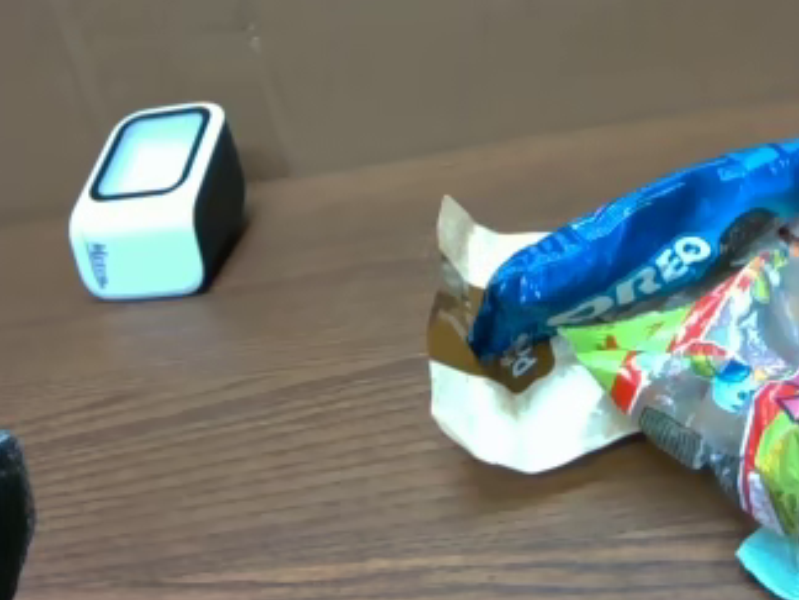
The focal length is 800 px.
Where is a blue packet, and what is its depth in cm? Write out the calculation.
Location: (652, 240)
Edge pixels: (631, 195), (675, 289)
Size in the image = sqrt((675 - 631)^2 + (289 - 195)^2) = 104 px
True size: about 4.6 cm
Depth = focal length * true size / size in the image = 800 * 4.6 / 104 = 35.4 cm
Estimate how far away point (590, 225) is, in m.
0.349
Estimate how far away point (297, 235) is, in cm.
55.2
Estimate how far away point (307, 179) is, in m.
0.637
